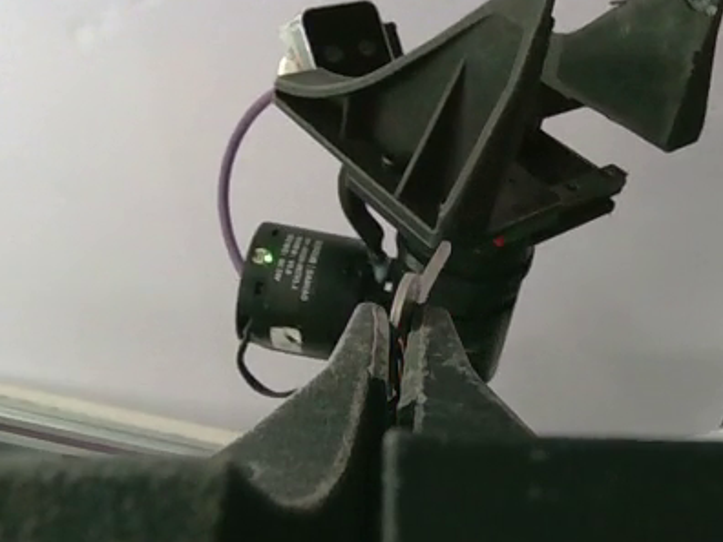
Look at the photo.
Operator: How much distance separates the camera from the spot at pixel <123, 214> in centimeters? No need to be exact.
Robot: 79
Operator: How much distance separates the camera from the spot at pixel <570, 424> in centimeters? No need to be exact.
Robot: 83
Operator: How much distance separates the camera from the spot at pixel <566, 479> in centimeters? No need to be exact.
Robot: 3
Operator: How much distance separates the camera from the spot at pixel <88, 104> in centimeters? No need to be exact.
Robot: 76
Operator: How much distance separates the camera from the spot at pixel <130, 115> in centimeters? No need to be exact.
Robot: 76
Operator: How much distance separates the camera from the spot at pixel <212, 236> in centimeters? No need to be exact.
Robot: 79
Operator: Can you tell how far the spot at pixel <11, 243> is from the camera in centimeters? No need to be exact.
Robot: 81
